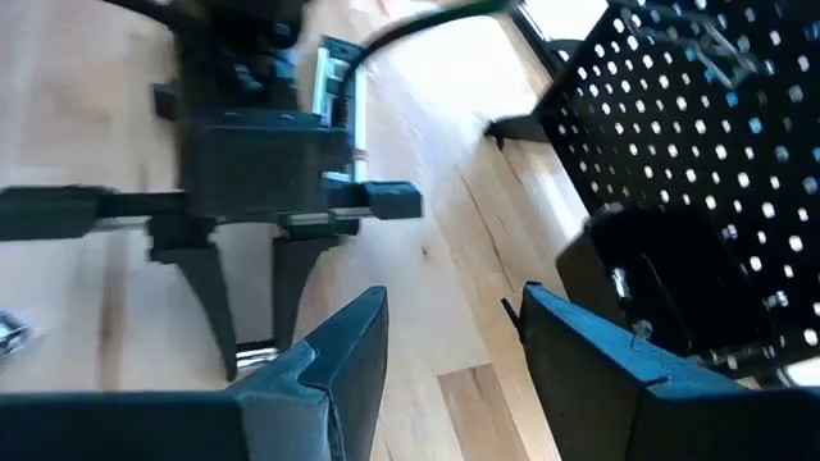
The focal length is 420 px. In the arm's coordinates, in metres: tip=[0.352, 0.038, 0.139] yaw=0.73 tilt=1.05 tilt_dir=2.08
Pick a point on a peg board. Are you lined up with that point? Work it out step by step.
Peg board: pixel (668, 140)
Where the gripper would land if it went straight down: (336, 425)
Gap right in the image ≈ 0.217 m
Gap up in the image ≈ 0.204 m
Image right, in the arm's axes = (cos(yaw), sin(yaw)) = (cos(0.73), sin(0.73)) = (0.745, 0.667)
Image up, in the arm's axes = (-sin(yaw), cos(yaw)) = (-0.667, 0.745)
Move = gap right × image right + gap up × image up = 0.217 × (0.745, 0.667) + 0.204 × (-0.667, 0.745) = (0.026, 0.297) m
Target = tip + move = (0.352, 0.038) + (0.026, 0.297) = (0.378, 0.335) m
Length of the move = √(0.026² + 0.297²) = 0.298 m
Lined up (within 0.02 m)? 0.298 ≥ 0.02, so no
